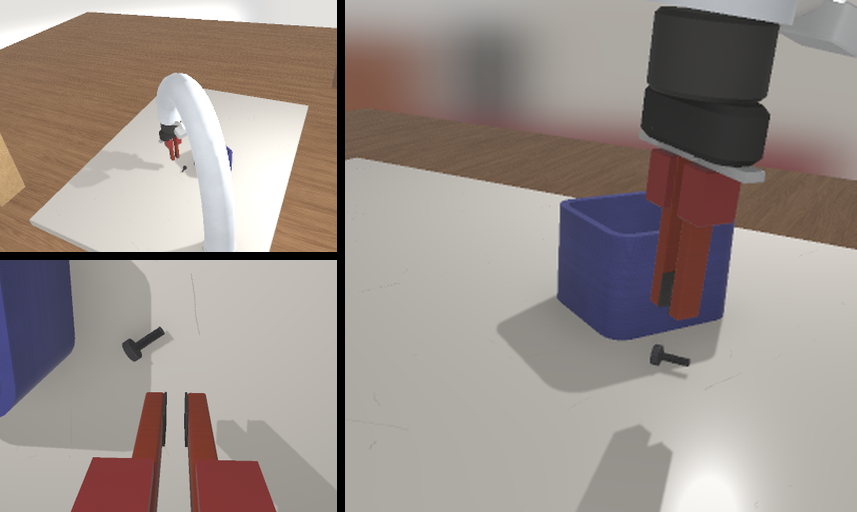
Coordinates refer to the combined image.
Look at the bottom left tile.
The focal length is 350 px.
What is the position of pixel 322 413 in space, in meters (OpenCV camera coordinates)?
(0.103, 0.018, 0.236)

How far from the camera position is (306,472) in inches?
10.04

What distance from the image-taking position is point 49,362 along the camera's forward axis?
0.188 m

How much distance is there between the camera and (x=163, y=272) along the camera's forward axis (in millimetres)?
206

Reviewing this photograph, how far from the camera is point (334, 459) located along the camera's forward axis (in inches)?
9.81

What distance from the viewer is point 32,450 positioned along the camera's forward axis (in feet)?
0.869

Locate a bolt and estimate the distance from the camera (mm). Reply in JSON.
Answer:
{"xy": [141, 343], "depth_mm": 215}

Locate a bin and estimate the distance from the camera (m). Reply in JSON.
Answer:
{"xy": [13, 288], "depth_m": 0.145}

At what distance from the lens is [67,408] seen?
9.78 inches

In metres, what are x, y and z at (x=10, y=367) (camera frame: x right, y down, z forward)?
(-0.068, -0.008, 0.149)

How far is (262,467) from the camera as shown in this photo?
0.256m

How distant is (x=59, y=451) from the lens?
0.263 meters
